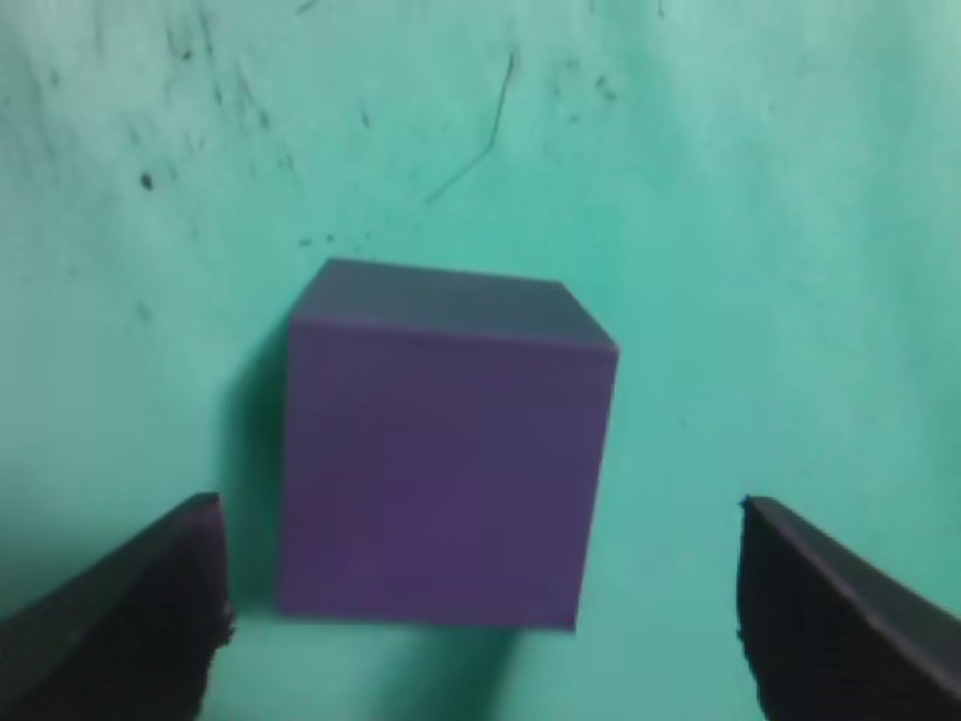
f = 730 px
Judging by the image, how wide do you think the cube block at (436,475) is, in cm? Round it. 5
